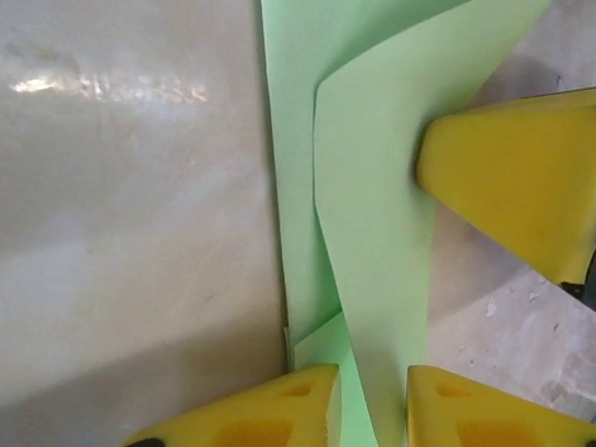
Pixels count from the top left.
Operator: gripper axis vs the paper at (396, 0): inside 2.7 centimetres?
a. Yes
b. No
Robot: b
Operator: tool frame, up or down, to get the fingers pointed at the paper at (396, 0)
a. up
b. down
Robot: a
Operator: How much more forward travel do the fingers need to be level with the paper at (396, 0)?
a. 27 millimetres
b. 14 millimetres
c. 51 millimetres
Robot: a
